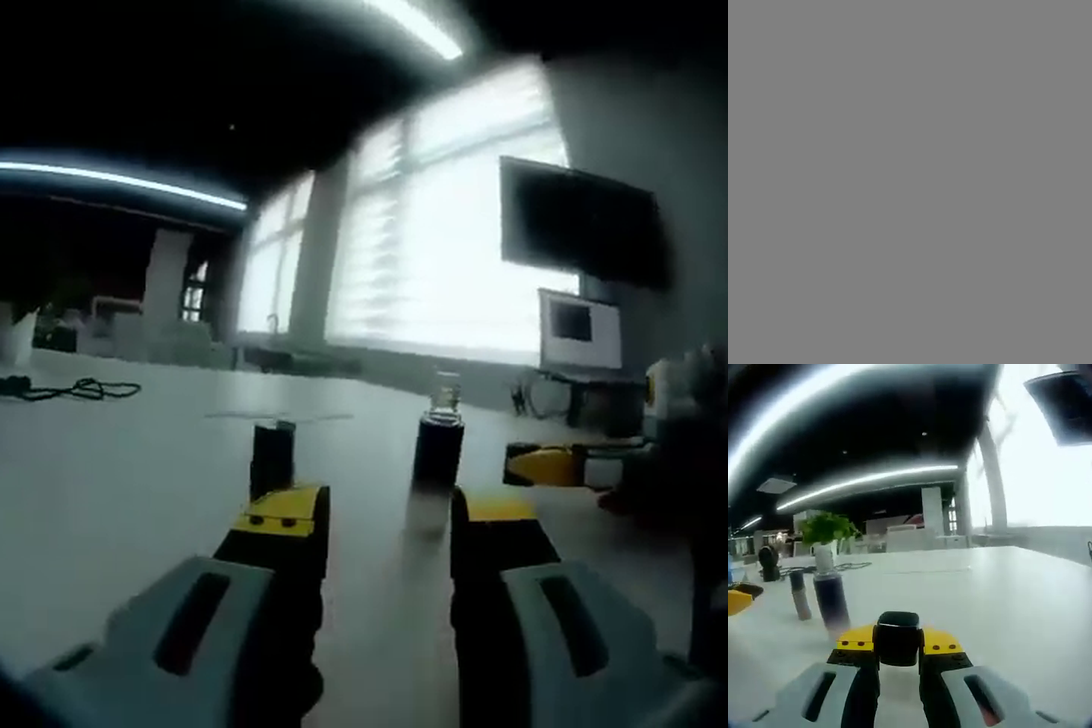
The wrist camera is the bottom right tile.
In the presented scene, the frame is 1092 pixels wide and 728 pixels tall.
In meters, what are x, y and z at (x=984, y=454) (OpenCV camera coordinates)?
(1.325, -1.651, 2.300)

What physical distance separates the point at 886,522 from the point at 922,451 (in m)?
2.588

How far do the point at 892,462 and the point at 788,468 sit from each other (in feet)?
7.862

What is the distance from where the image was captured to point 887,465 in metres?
3.473

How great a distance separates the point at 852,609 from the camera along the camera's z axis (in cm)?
26.8

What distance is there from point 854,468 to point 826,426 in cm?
159.3

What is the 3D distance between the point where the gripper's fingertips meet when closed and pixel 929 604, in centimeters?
16.5

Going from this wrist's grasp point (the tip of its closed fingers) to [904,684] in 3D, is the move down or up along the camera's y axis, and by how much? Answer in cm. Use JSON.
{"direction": "down", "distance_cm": 6.1}

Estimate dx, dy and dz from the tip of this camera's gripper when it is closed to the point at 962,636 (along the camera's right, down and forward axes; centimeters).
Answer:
(5.9, 5.2, 4.4)

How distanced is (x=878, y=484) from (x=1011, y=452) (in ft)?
11.461

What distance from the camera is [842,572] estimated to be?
1.866 ft

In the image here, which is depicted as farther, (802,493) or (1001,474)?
(802,493)

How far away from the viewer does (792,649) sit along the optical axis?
0.127 m

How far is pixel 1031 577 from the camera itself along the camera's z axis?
1.104 feet

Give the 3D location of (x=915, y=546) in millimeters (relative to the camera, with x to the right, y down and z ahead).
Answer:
(52, 10, 1444)

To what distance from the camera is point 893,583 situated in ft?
1.405

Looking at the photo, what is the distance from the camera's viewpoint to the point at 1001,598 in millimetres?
256

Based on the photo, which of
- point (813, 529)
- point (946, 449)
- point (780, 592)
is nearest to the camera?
point (780, 592)

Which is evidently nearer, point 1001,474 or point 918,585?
point 918,585

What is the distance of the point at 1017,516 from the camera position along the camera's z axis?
1546 mm

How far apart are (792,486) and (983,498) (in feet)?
14.288

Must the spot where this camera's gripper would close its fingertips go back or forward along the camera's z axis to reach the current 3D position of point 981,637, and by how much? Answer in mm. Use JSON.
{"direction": "forward", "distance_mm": 33}

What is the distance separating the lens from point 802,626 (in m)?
0.189

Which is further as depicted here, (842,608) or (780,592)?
(780,592)

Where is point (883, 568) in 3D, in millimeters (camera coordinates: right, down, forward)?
(-108, 90, 635)

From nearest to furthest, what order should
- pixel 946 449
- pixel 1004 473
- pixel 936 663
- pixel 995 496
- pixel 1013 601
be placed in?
pixel 936 663 → pixel 1013 601 → pixel 1004 473 → pixel 995 496 → pixel 946 449

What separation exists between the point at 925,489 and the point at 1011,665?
16.658ft
